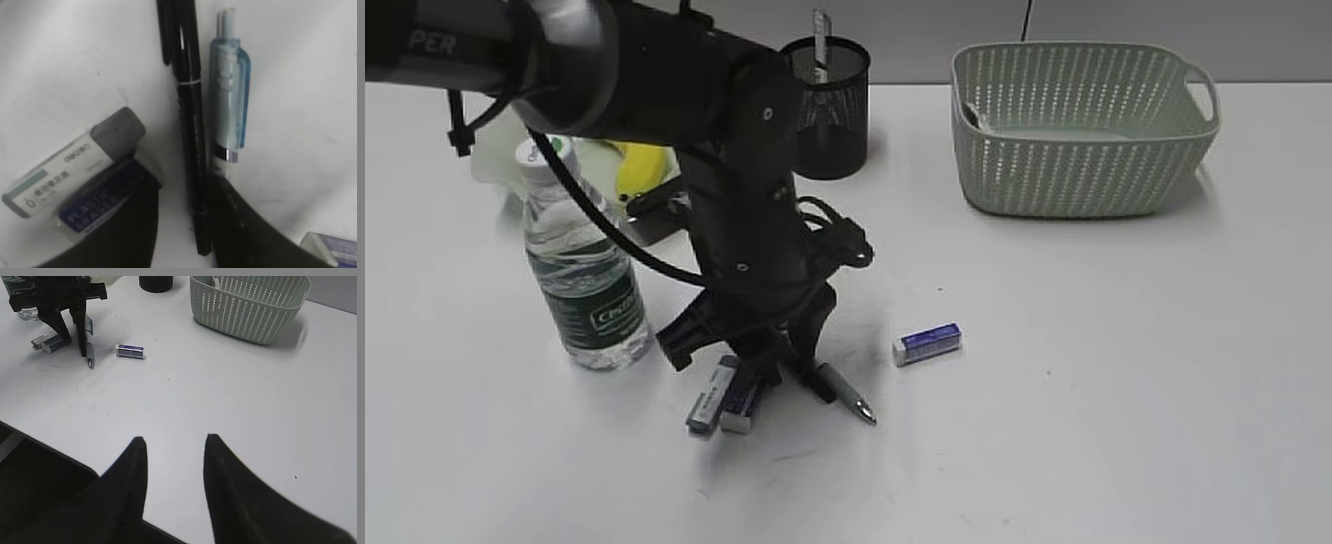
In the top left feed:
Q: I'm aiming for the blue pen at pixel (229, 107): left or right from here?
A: Going by the photo, right.
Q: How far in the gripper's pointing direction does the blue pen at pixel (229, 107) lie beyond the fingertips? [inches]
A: 0.4 in ahead.
